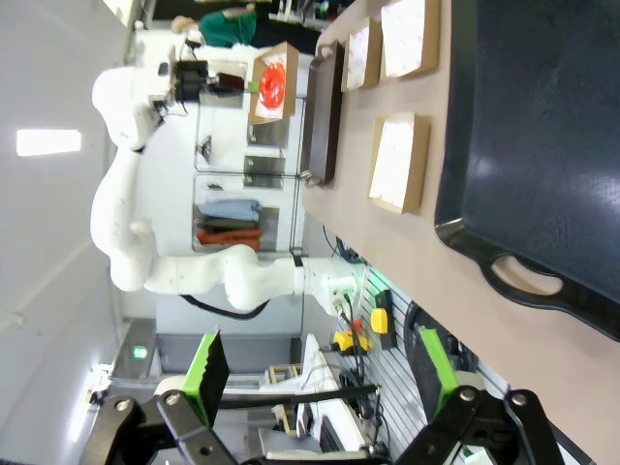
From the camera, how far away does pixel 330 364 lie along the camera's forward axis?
112.2cm

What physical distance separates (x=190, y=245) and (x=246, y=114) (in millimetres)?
1763

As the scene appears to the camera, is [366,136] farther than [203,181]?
No

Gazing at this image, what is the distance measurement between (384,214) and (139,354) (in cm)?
424.0

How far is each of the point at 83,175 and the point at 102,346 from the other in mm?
1862

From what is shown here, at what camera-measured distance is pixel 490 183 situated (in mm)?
334

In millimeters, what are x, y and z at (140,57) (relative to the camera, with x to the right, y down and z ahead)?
(-2189, -2310, 3638)

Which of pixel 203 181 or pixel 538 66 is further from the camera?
pixel 203 181

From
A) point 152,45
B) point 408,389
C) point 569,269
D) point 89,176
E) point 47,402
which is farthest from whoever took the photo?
point 152,45

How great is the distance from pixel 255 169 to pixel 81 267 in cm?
233.9

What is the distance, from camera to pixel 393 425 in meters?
0.772

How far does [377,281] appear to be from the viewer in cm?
91.3

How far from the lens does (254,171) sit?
4.244 metres

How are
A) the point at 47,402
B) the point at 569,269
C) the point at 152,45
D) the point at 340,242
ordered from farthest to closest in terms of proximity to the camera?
the point at 152,45 > the point at 47,402 > the point at 340,242 > the point at 569,269

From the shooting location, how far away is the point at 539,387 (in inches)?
10.15

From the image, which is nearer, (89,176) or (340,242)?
(340,242)

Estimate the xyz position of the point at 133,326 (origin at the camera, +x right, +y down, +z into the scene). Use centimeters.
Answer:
(-241.1, 114.4, 415.7)

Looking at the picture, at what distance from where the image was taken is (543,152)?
26.0 cm

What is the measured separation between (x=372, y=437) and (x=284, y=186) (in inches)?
148.15

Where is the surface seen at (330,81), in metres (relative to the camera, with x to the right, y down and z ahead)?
(0.043, -0.425, 0.875)

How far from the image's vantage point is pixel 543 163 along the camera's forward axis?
0.261 m

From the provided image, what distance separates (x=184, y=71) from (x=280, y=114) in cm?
23.0

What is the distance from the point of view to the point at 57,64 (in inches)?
78.54
